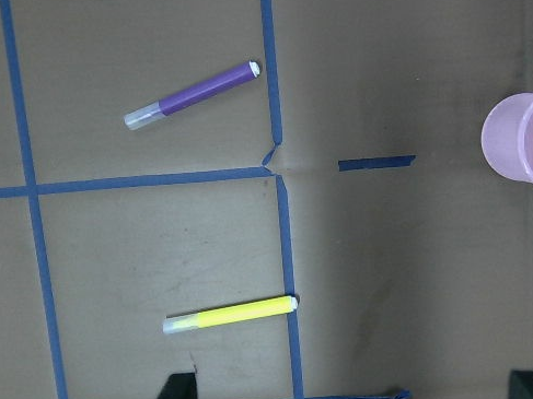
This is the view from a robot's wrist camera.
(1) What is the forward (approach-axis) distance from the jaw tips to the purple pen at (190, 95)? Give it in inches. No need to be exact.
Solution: Approx. 13 inches.
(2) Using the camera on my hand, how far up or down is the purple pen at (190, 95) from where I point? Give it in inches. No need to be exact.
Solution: Estimate: 5 inches up.
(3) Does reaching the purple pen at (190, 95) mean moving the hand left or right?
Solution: Left, as far as I can tell.
